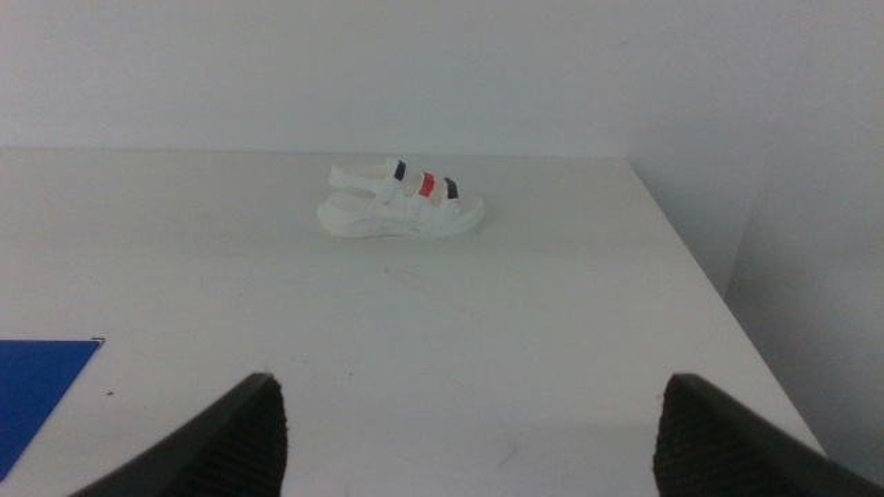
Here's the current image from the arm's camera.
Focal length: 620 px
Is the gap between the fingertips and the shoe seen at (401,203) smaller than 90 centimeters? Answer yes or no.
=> yes
